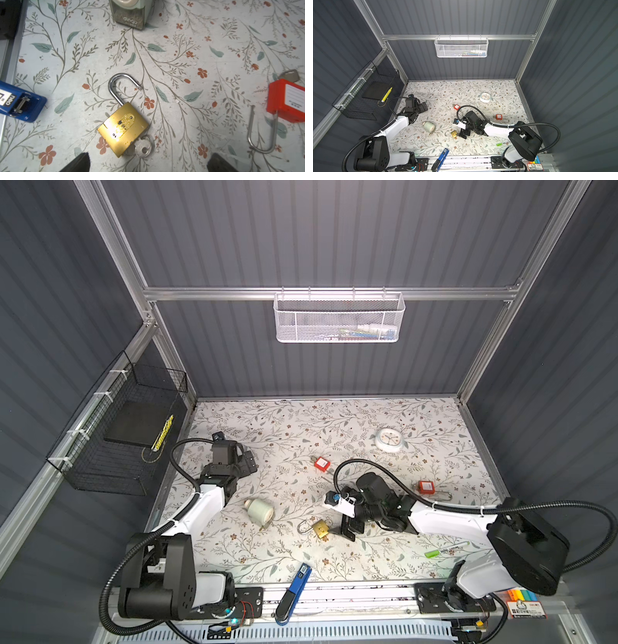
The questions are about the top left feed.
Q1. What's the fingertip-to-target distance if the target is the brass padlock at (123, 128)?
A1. 5.6 cm.

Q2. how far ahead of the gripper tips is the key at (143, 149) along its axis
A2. Looks like 4.1 cm.

